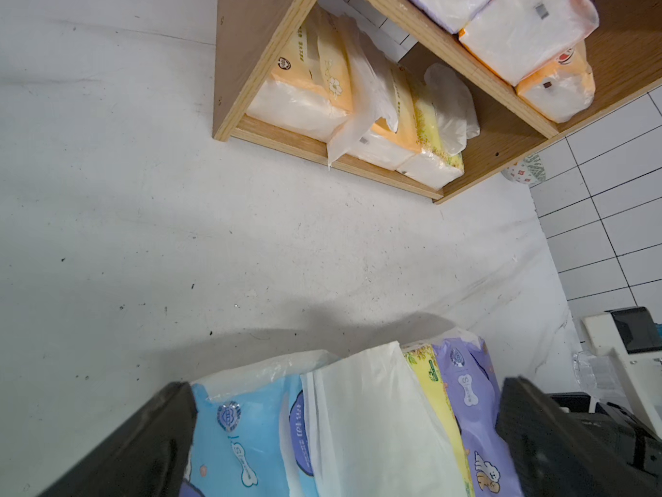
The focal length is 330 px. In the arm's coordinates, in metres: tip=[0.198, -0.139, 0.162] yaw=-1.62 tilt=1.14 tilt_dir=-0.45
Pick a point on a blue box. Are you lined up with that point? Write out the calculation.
Blue box: at (245, 439)
Where the gripper would land, going straight down: (175, 401)
Error right in the image ≈ 0.028 m
Error up in the image ≈ -0.017 m
Image right, in the arm's axes = (cos(yaw), sin(yaw)) = (cos(-1.62), sin(-1.62)) = (-0.049, -0.999)
Image up, in the arm's axes = (-sin(yaw), cos(yaw)) = (0.999, -0.049)
Move = error right · image right + error up · image up = 0.028 · (-0.049, -0.999) + (-0.017) · (0.999, -0.049) = (-0.018, -0.027) m
New position = tip + move = (0.198, -0.139) + (-0.018, -0.027) = (0.180, -0.166) m
Distance to move = √((-0.018)² + (-0.027)²) = 0.032 m
Lined up (within 0.02 m)? 0.032 ≥ 0.02, so no
